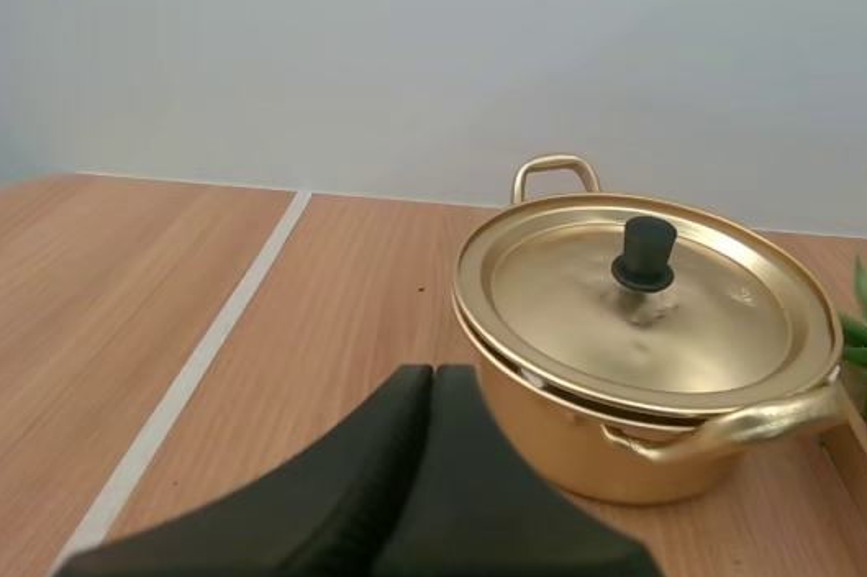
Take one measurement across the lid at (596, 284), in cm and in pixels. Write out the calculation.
Physical size ~ 16.6 cm
Edge pixels: (474, 233), (823, 380)
Size in the image = sqrt((823 - 474)**2 + (380 - 233)**2) = 379 px
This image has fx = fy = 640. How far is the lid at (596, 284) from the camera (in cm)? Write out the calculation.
Distance from the camera = focal length * physical size / size in the image = 640 * 16.6 / 379 = 28.0 cm
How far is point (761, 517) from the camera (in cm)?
27.1
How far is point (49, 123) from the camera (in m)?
0.466
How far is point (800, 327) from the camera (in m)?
0.273
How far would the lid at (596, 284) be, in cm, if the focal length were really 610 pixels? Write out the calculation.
Distance from the camera = focal length * physical size / size in the image = 610 * 16.6 / 379 = 26.7 cm
